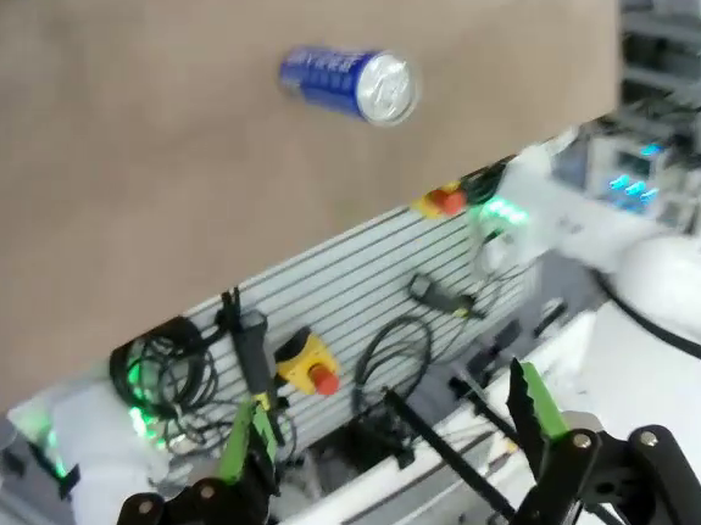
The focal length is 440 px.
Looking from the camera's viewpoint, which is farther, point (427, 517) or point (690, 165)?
point (690, 165)

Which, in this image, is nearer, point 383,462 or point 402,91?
point 402,91

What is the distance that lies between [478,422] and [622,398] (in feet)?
7.170

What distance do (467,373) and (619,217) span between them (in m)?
0.528

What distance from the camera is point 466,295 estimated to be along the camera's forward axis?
87.0 centimetres

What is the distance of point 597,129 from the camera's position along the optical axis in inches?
87.11

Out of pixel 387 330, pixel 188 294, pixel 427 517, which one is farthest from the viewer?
pixel 427 517

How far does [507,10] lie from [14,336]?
651 millimetres

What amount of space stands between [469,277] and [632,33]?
2.181m

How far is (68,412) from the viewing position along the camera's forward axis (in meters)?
0.480

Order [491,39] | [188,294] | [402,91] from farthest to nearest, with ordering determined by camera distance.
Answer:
[491,39], [188,294], [402,91]

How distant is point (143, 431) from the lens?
1.661 ft

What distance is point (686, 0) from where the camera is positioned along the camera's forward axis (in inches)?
77.72

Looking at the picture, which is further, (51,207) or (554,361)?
(554,361)

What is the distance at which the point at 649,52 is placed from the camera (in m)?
1.875

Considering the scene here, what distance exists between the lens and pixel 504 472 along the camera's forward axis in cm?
123.8

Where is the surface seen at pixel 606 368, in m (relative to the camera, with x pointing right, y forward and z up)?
(1.793, 2.684, -0.747)

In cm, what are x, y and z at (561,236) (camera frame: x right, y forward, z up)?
(35.2, 68.1, 4.3)

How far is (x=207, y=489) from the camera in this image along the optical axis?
0.102 meters

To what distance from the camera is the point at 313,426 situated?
0.831m

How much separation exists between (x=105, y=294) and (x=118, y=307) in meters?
0.020

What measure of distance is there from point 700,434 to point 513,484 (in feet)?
6.278

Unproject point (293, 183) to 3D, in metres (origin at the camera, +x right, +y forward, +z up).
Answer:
(-0.056, 0.423, 0.077)
